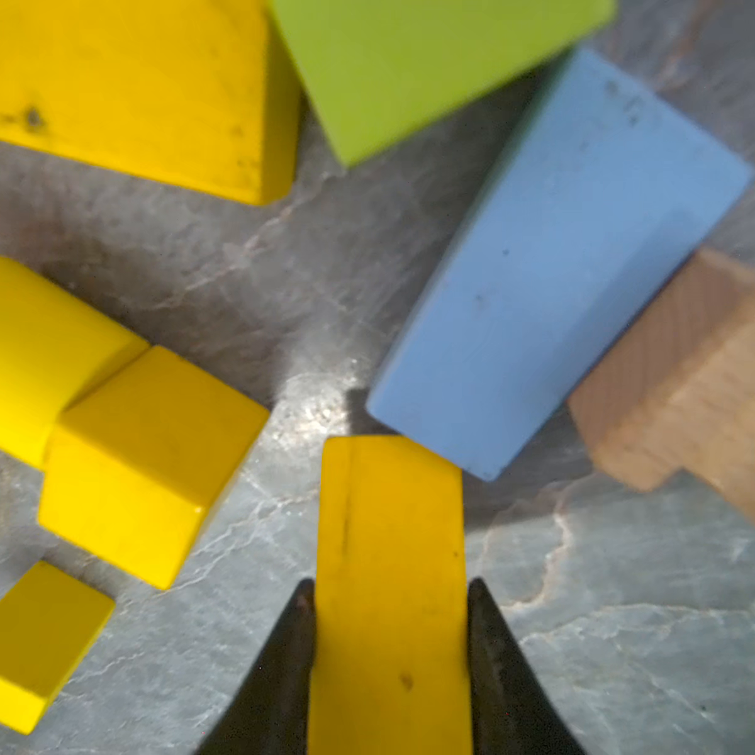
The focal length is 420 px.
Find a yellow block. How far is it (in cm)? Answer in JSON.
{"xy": [391, 667], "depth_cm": 8.0}
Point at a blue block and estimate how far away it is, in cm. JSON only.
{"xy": [609, 190], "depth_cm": 5.8}
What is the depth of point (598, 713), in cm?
13.5
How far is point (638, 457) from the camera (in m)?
0.058
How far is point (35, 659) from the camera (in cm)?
12.8
